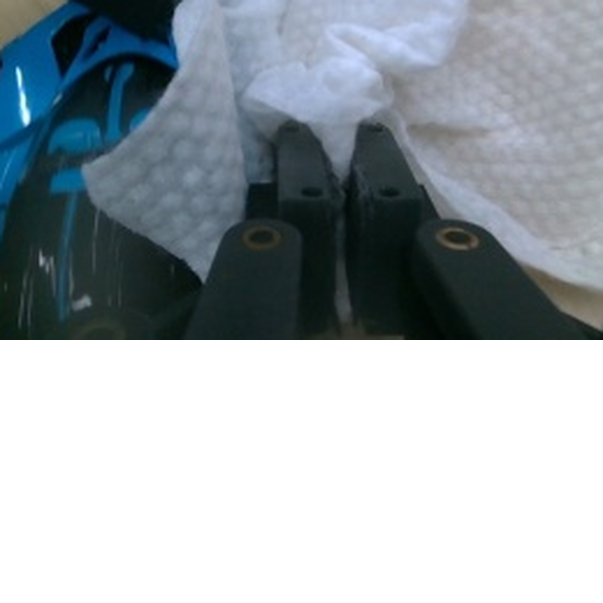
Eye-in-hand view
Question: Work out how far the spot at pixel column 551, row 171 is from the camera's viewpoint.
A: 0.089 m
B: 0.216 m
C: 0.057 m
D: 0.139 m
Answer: A

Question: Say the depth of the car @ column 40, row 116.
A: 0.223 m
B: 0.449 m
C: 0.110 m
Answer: C

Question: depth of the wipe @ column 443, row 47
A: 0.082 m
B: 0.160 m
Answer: A

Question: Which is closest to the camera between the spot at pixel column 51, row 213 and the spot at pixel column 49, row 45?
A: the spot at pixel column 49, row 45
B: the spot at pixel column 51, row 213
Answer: B

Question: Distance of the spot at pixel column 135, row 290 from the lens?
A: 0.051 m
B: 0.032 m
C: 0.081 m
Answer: C

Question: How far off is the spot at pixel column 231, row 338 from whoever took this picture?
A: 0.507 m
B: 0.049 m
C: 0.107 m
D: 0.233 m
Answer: B

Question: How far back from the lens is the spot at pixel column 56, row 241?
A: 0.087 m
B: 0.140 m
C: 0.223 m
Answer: A

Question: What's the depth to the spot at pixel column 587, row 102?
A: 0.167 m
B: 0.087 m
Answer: B

